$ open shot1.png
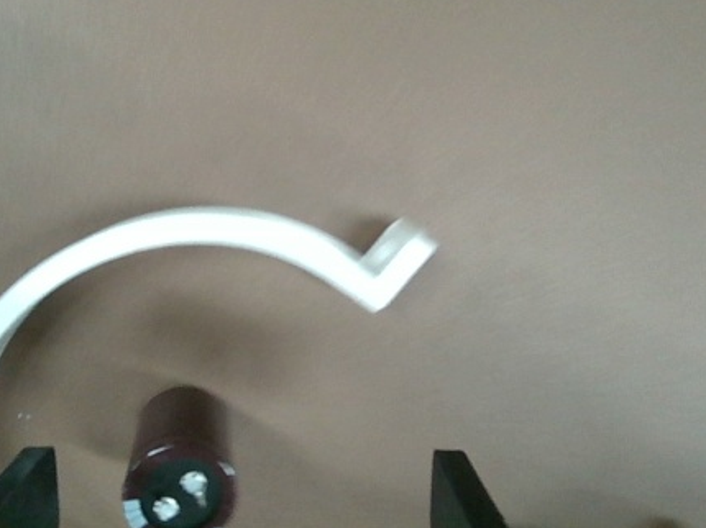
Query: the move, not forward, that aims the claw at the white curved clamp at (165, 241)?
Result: left by 2.3 cm; up by 6.2 cm
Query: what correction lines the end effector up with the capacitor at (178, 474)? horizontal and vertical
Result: left by 1.6 cm; up by 0.5 cm
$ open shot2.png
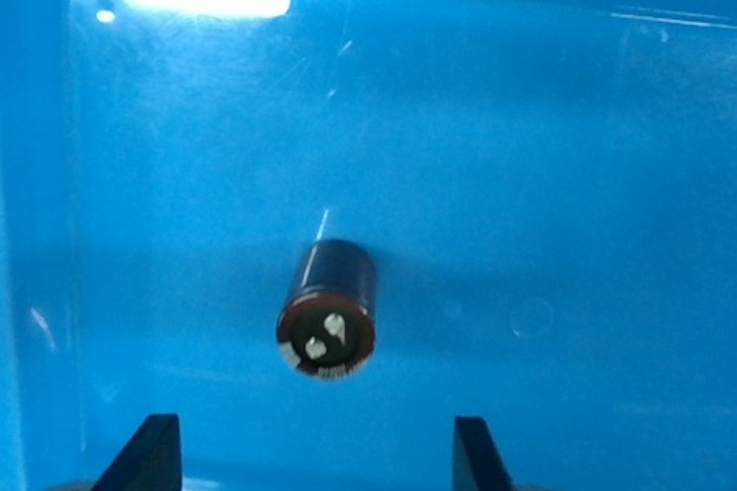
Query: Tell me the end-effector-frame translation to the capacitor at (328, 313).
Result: right by 0.3 cm; up by 3.4 cm; forward by 2.7 cm
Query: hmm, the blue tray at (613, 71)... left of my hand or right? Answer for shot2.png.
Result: right
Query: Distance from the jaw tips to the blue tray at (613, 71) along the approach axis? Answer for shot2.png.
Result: roughly 5.2 cm
